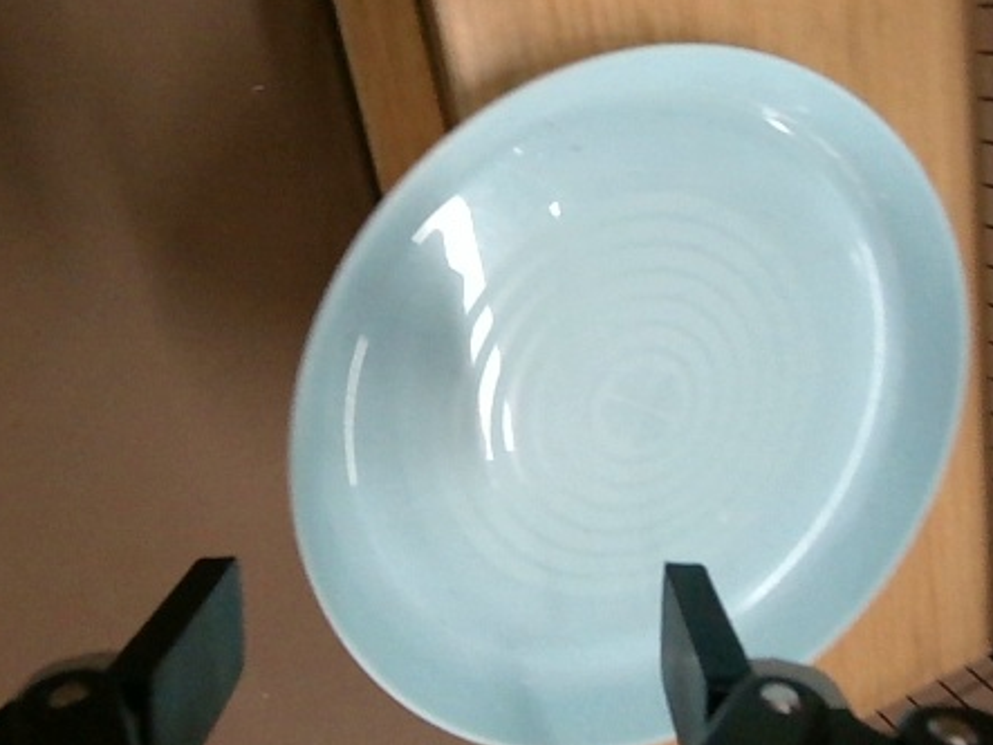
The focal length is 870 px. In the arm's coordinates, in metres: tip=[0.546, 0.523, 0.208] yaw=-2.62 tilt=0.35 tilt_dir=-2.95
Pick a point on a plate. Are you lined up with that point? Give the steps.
Plate: pixel (646, 391)
Going straight down, the gripper lands at: (404, 491)
Gap right in the picture ≈ 0.065 m
Gap up in the picture ≈ 0.016 m
Picture right, in the arm's axes = (cos(yaw), sin(yaw)) = (cos(-2.62), sin(-2.62)) = (-0.867, -0.498)
Picture up, in the arm's axes = (-sin(yaw), cos(yaw)) = (0.498, -0.867)
Move = gap right × picture right + gap up × picture up = 0.065 × (-0.867, -0.498) + 0.016 × (0.498, -0.867) = (-0.048, -0.046) m
Target = tip + move = (0.546, 0.523) + (-0.048, -0.046) = (0.498, 0.477) m
Length of the move = √((-0.048)² + (-0.046)²) = 0.066 m
Lined up (within 0.02 m)? 0.066 ≥ 0.02, so no
